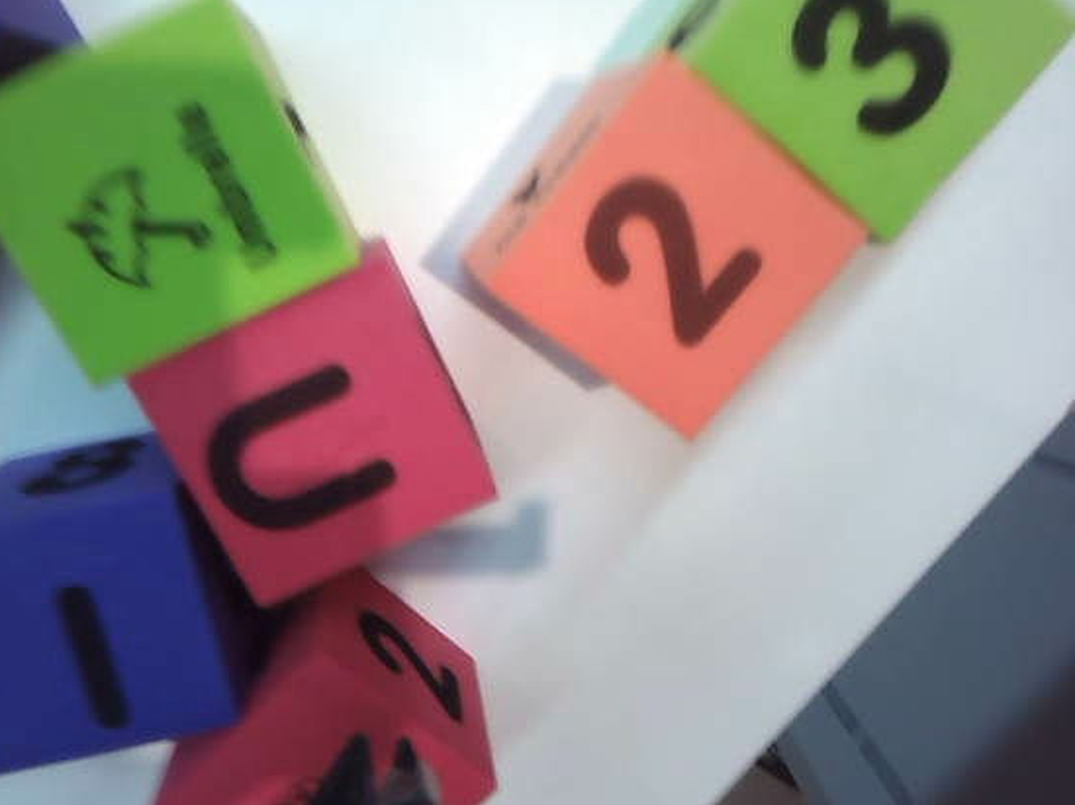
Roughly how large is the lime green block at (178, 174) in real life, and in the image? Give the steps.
Real size ≈ 5.3 cm
Opposite edges: (12, 256), (297, 116)
Size in pixels = √((297 - 12)² + (256 - 116)²) = 318 px
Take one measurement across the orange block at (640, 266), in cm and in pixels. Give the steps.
Real size ≈ 4.9 cm
Opposite edges: (570, 349), (757, 130)
Size in pixels = √((757 - 570)² + (349 - 130)²) = 288 px
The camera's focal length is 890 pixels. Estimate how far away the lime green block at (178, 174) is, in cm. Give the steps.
Depth = focal length × real size / size in pixels = 890 × 5.3 / 318 = 14.8 cm
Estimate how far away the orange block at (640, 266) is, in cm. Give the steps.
Depth = focal length × real size / size in pixels = 890 × 4.9 / 288 = 15.1 cm
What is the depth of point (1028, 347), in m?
0.222
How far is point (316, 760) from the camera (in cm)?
17.8
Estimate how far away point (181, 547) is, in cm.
16.4
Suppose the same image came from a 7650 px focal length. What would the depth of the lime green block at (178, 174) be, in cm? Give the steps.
Depth = focal length × real size / size in pixels = 7650 × 5.3 / 318 = 127.5 cm
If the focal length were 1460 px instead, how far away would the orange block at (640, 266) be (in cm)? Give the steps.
Depth = focal length × real size / size in pixels = 1460 × 4.9 / 288 = 24.8 cm
